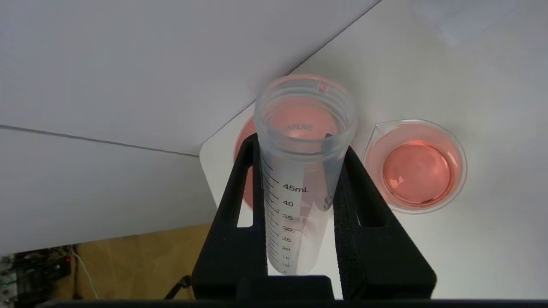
which is deeper the spot at [226, 73] or the spot at [132, 220]
spot at [132, 220]
Depth difference? the spot at [115, 288] vs. the spot at [331, 52]. Report lengths in m. Round it.
1.41
Is the spot at [67, 278] more distant from the camera than 1 m? Write 1 for yes and 0 for no.
1
Check whether the distance from the camera to the spot at [183, 69] exceeds 0.2 m. Write 1 for yes and 0 for no.
1
